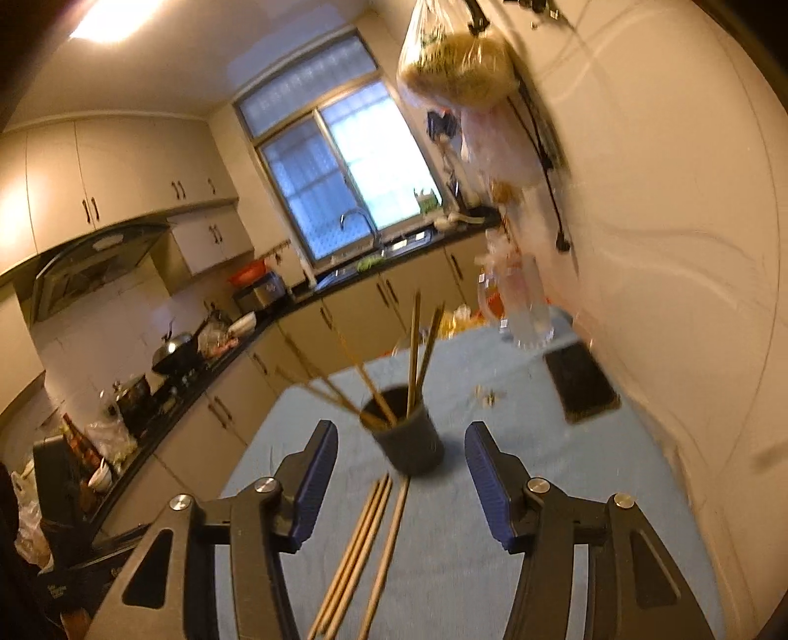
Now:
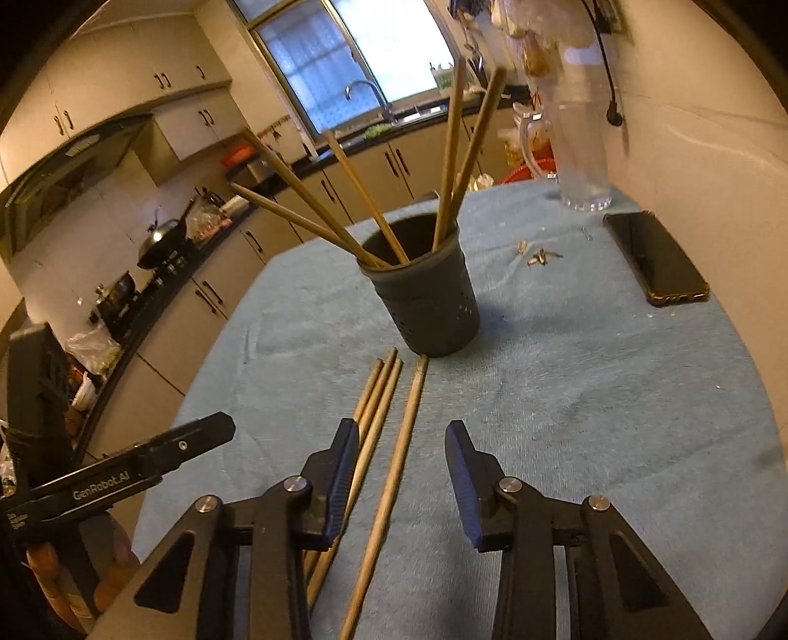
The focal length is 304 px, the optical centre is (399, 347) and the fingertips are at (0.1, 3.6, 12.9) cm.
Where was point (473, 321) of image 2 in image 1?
[439, 453]
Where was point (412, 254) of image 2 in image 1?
[397, 414]
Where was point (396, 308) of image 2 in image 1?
[386, 445]
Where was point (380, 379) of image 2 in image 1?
[377, 493]
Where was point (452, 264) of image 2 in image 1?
[420, 421]
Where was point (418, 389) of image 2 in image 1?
[403, 498]
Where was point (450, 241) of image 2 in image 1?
[417, 407]
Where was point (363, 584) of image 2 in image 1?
[369, 617]
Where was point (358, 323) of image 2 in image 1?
[360, 454]
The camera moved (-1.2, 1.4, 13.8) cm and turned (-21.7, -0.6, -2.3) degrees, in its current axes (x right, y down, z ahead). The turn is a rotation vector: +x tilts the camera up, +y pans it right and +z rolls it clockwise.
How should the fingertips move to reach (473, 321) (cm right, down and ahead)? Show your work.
Match in image 1: (439, 453)
Lens distortion: small
Without the rotation = (439, 453) rotated by (21.7, 0.6, 2.3) degrees = (438, 335)
Shift in x = 438 − 473 = -35 px
Pixels from centre = 438 − 399 = 39 px
Depth = (focal length × move right − pixels from centre × move ahead) / shift = (304 × (-1.2) − 39 × 13.8) / (-35) = (-364.8 − 538.2) / (-35) = -903 / (-35) = 25.8 cm
Right of the camera ≈ 6.4 cm
Down from the camera ≈ -2.3 cm
Offset = (right, down, depth) − fingertips = (6.4, -2.3, 25.8) − (0.1, 3.6, 12.9) = (6.3, -5.9, 12.9) cm
Between the fingers? no
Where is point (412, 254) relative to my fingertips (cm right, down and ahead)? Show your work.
Match in image 1: (397, 414)
Lens distortion: too large to triangulate
Estimated depth ≈ 25.2 cm
Right of the camera ≈ 1.2 cm
Down from the camera ≈ -8.0 cm
Offset = (right, down, depth) − fingertips = (1.2, -8.0, 25.2) − (0.1, 3.6, 12.9) = (1.1, -11.6, 12.3) cm
Between the fingers? no
